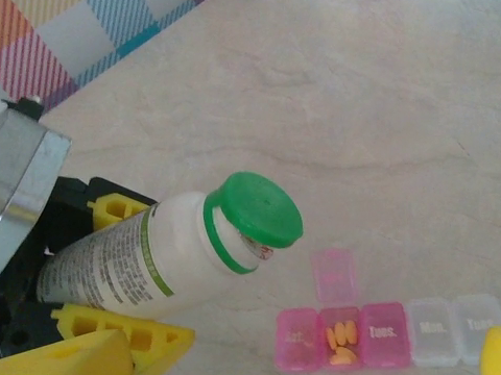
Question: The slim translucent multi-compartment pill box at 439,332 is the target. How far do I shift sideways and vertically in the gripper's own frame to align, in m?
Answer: Go 0.092 meters right and 0.127 meters down.

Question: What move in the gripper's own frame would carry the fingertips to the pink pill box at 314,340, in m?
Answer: You'd move 0.009 meters right, 0.129 meters down and 0.130 meters forward.

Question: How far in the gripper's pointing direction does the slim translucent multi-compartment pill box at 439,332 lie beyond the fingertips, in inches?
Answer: 5.3 inches along the approach axis.

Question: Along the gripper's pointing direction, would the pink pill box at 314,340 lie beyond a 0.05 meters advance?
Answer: Yes.

